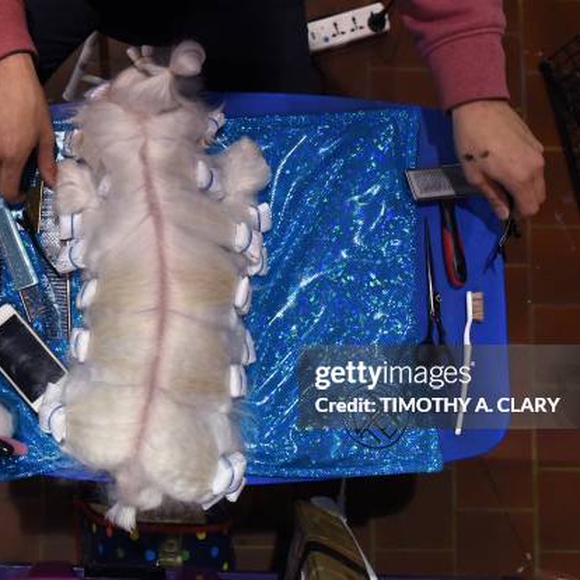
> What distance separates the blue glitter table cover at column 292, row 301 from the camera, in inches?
52.1 in
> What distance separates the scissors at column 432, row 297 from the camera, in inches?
52.3 in
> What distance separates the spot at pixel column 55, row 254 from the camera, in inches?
51.5 in
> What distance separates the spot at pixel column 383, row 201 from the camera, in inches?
52.1 in
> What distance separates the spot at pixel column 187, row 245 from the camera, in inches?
45.8 in
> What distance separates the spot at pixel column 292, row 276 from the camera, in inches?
52.1 in
